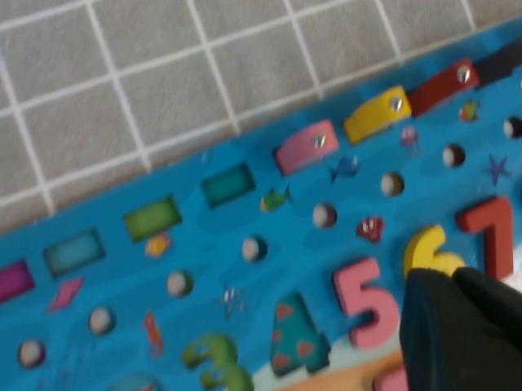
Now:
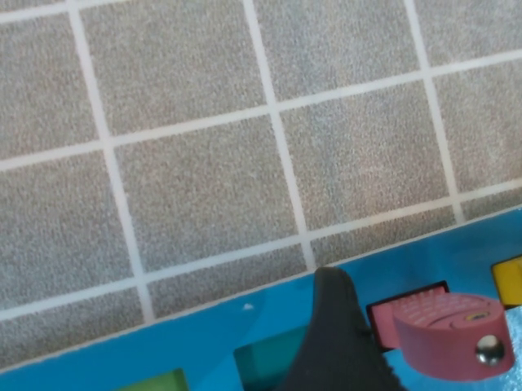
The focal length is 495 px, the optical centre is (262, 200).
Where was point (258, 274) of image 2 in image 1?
[209, 141]
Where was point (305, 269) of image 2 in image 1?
[235, 135]
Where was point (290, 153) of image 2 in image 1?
[219, 71]
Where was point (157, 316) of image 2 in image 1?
[153, 169]
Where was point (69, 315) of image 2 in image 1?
[107, 173]
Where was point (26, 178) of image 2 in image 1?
[71, 100]
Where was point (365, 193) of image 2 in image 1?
[266, 90]
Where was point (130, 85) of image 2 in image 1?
[122, 42]
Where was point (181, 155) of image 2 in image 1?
[157, 79]
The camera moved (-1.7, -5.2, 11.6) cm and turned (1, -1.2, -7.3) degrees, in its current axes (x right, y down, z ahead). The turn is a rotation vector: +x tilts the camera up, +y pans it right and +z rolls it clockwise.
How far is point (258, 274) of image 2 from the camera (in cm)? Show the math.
Match in image 1: (209, 141)
Lens distortion: small
Corrected for the turn = (209, 141) rotated by (-1, 1.2, 7.3) degrees = (227, 144)
Parallax in y = 144 − 274 = -130 px
Pixels from centre = 144 − 200 = -56 px
Depth = (focal length × move down − pixels from centre × move ahead) / parallax = (495 × (-5.2) − (-56) × 11.6) / (-130) = (-2574 − (-649.6)) / (-130) = -1924.4 / (-130) = 14.8 cm
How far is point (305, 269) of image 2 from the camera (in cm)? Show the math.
Match in image 1: (235, 135)
Lens distortion: small
Corrected for the turn = (235, 135) rotated by (-1, 1.2, 7.3) degrees = (253, 142)
Parallax in y = 142 − 269 = -127 px
Pixels from centre = 142 − 200 = -58 px
Depth = (focal length × move down − pixels from centre × move ahead) / parallax = (495 × (-5.2) − (-58) × 11.6) / (-127) = (-2574 − (-672.8)) / (-127) = -1901.2 / (-127) = 15.0 cm
